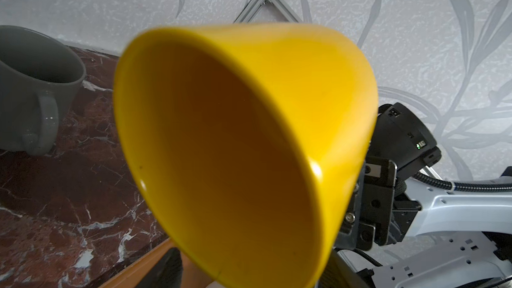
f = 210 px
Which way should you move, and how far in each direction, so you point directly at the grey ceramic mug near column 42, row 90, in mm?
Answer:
Left: 211 mm, then up: 33 mm.
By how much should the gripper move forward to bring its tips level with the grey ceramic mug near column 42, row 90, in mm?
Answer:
About 154 mm.
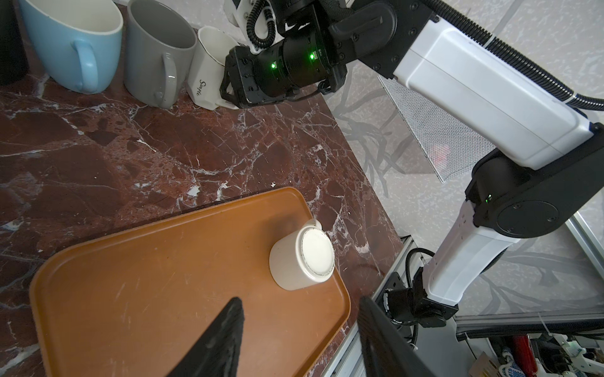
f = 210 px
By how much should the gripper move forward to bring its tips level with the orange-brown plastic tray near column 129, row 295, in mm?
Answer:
About 101 mm.
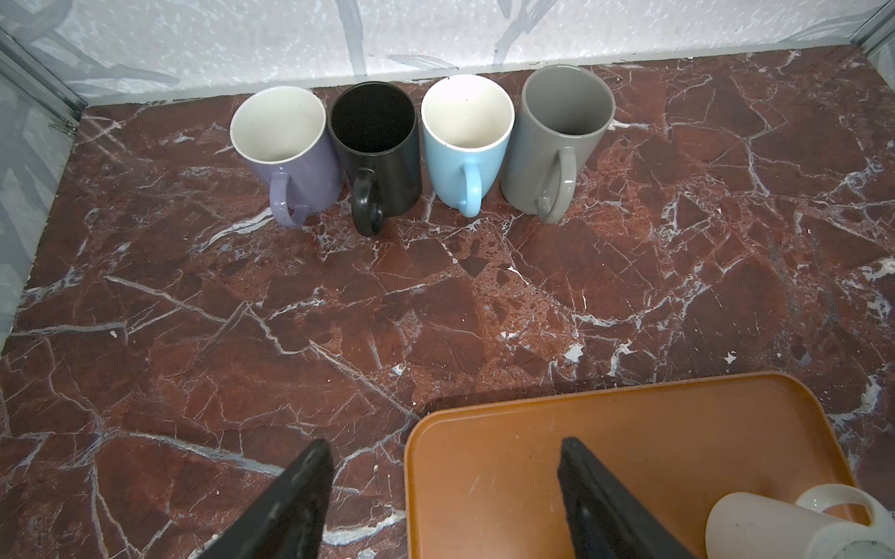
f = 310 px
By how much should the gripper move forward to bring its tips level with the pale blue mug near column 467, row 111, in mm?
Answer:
About 288 mm.
